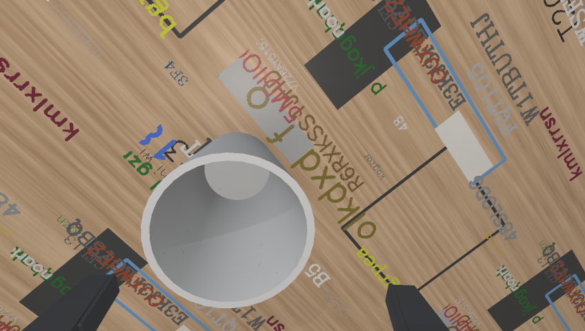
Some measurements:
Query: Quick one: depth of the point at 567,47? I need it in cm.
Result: approx. 22.2 cm
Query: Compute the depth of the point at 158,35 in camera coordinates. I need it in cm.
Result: approx. 19.2 cm
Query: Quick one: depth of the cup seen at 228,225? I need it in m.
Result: approx. 0.192 m
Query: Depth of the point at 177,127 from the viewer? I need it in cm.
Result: approx. 20.7 cm
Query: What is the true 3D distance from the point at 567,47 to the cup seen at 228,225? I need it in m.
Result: approx. 0.238 m
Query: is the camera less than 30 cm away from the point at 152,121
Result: yes
